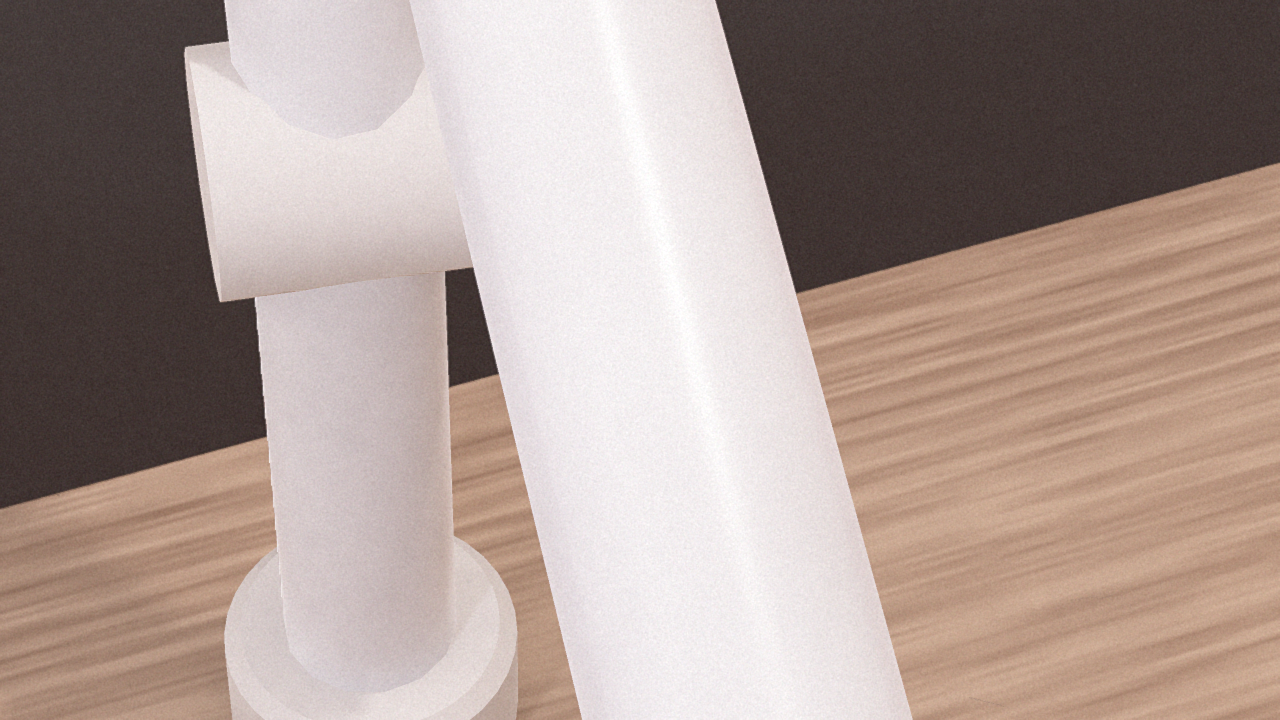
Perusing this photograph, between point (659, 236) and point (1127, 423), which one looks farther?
point (1127, 423)

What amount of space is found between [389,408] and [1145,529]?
0.779 ft

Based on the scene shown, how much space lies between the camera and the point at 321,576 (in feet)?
2.922

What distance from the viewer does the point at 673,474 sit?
488 mm

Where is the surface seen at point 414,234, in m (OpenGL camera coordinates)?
(-0.045, 0.025, -0.795)

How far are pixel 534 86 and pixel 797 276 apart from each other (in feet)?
3.611

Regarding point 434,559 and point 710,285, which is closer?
point 710,285

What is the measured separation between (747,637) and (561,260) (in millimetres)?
56

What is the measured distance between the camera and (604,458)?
0.492 metres

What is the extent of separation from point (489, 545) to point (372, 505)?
127 millimetres

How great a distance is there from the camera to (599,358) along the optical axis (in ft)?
1.628

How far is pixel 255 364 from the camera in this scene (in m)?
1.531

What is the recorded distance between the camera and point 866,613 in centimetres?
49.0

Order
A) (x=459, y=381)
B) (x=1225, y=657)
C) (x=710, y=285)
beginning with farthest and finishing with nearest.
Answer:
(x=459, y=381), (x=1225, y=657), (x=710, y=285)

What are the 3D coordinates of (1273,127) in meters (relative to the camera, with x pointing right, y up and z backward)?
(0.259, 0.095, -1.647)

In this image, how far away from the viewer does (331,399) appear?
0.840m

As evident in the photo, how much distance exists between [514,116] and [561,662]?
1.545 ft

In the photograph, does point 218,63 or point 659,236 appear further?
point 218,63

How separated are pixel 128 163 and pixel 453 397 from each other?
0.431 metres

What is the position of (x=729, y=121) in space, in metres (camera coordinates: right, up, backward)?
(0.011, 0.031, -0.516)

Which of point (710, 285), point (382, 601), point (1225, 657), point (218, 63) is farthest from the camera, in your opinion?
point (1225, 657)

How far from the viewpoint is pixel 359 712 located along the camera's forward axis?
91.8 centimetres

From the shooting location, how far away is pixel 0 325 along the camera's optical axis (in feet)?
4.802
